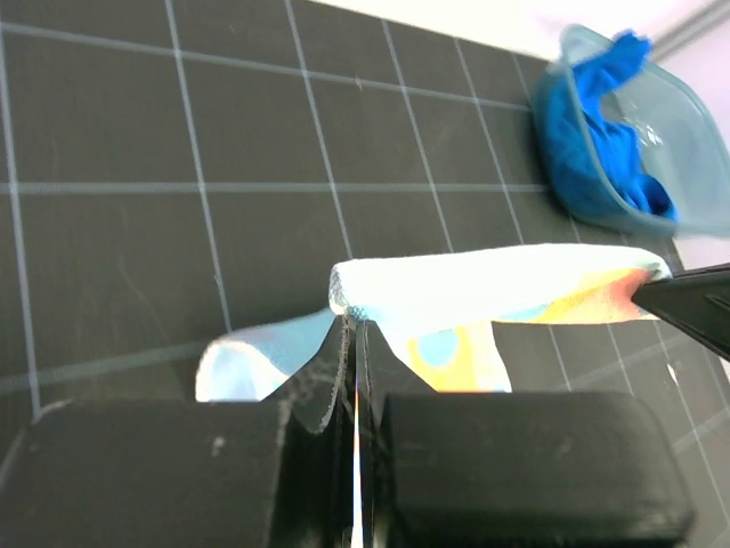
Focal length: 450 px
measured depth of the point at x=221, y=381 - 11 in.
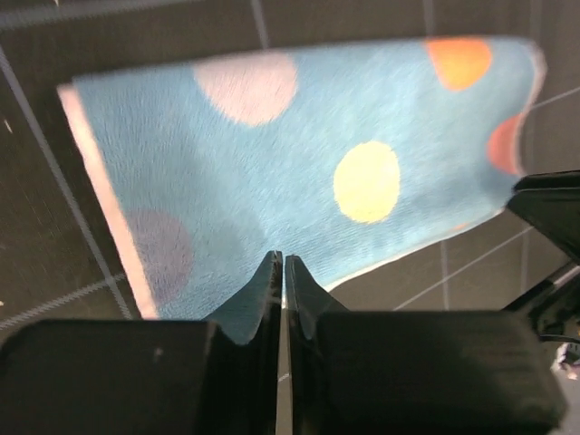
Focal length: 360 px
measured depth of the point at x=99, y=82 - 5 in.
